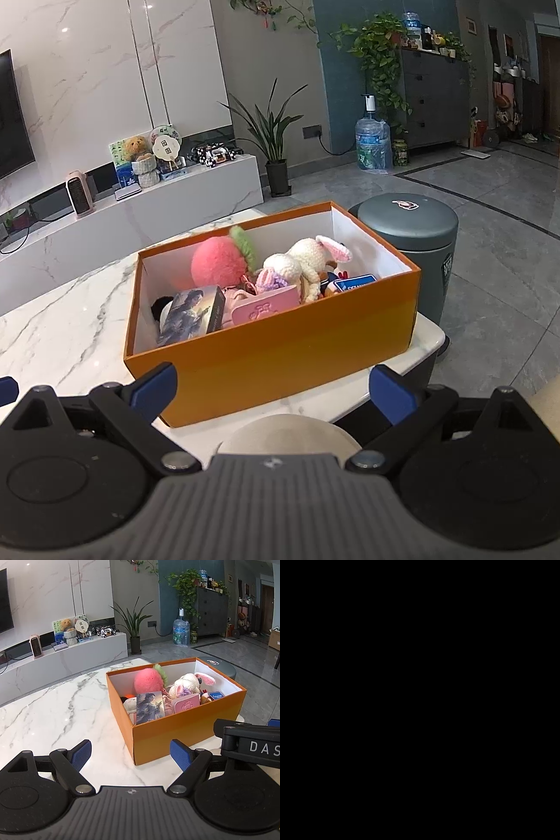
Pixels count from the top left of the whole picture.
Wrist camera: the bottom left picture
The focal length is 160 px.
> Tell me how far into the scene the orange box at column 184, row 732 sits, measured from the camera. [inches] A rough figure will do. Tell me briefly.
Roughly 12 in.
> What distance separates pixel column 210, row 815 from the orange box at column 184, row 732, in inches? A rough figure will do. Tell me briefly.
Looks like 11 in.
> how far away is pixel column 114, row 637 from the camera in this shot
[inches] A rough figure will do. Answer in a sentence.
It's 66 in away.
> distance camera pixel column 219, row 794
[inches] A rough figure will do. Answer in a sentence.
The depth is 2 in.
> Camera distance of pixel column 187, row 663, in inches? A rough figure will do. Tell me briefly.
Roughly 19 in.
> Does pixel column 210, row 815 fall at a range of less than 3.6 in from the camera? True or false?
true
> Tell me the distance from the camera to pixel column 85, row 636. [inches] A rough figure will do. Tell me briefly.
Estimated at 63 in.
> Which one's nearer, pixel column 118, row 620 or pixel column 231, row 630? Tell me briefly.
Pixel column 118, row 620, it seems.
